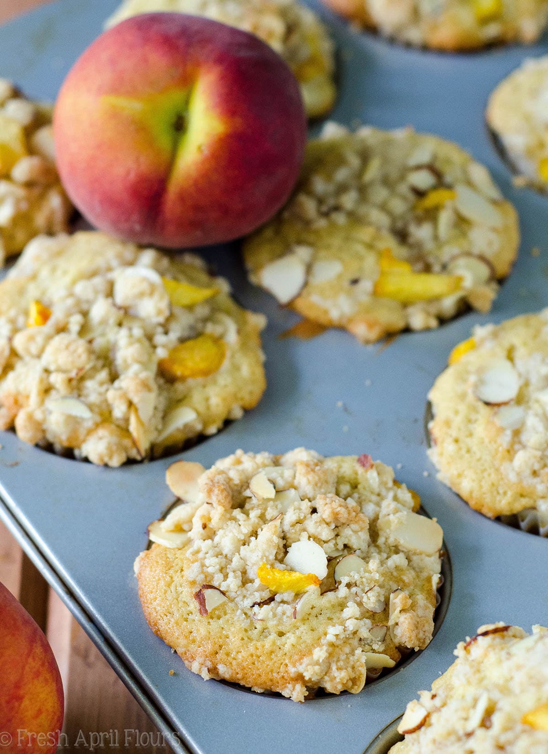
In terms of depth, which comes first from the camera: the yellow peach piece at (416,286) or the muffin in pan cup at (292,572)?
muffin in pan cup
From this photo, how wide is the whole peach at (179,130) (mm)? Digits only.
68
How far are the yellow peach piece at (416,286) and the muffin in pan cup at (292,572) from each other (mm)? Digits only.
104
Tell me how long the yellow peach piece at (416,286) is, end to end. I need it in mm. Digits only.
25
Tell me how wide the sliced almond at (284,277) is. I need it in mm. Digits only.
12
